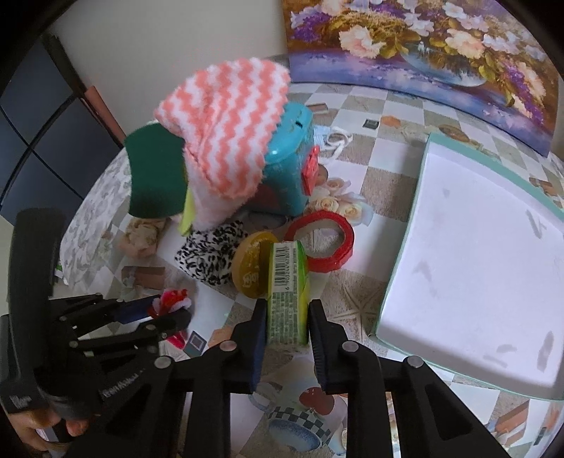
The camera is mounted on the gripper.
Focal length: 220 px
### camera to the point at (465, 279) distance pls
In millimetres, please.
136mm

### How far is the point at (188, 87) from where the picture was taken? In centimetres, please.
11.6cm

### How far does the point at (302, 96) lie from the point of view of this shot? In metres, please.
0.325m

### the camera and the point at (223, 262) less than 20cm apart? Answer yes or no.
yes

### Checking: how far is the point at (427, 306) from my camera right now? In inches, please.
5.5in

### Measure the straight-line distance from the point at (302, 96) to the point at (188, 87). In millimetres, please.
282mm

